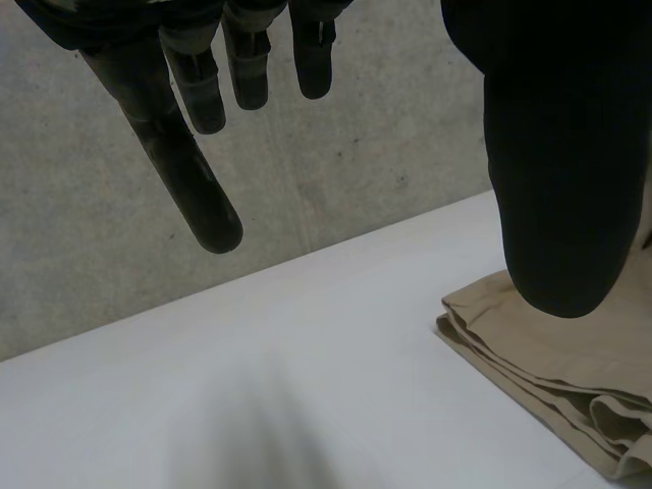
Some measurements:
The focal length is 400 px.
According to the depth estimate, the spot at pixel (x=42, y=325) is 58.4 cm from the camera.
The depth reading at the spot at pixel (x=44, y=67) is 52.8 cm.
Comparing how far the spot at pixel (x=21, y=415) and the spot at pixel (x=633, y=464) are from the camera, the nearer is the spot at pixel (x=633, y=464).
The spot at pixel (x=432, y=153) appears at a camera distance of 77.0 cm.
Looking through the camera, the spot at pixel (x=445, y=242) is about 61.4 cm away.
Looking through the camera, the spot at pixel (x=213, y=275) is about 66.1 cm away.
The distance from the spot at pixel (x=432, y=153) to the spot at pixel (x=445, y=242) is 23.6 cm.
